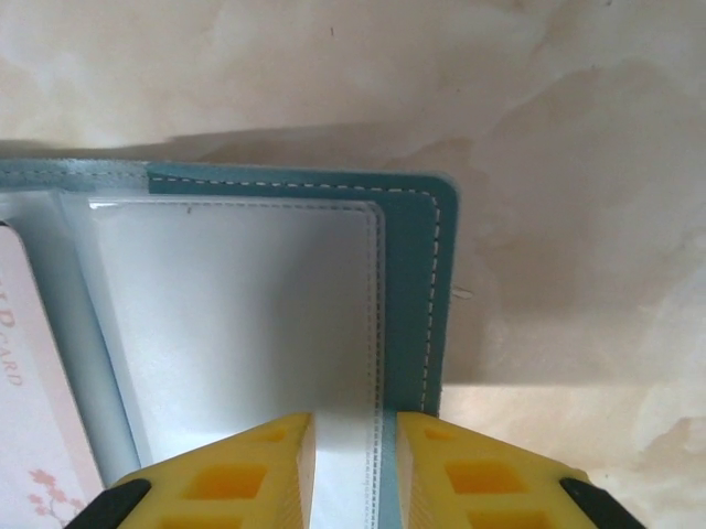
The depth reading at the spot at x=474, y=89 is 78 millimetres.
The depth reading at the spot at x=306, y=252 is 83 millimetres.
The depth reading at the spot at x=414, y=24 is 75 millimetres.
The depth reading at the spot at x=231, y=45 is 78 millimetres.
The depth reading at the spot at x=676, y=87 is 76 millimetres.
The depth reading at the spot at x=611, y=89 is 77 millimetres.
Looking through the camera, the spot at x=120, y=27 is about 78 millimetres away.
